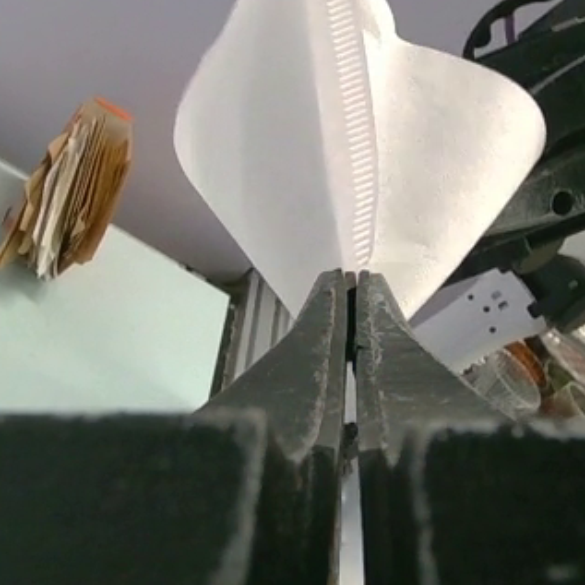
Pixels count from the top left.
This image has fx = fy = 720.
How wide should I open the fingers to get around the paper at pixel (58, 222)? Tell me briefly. Best guess: 87 millimetres.
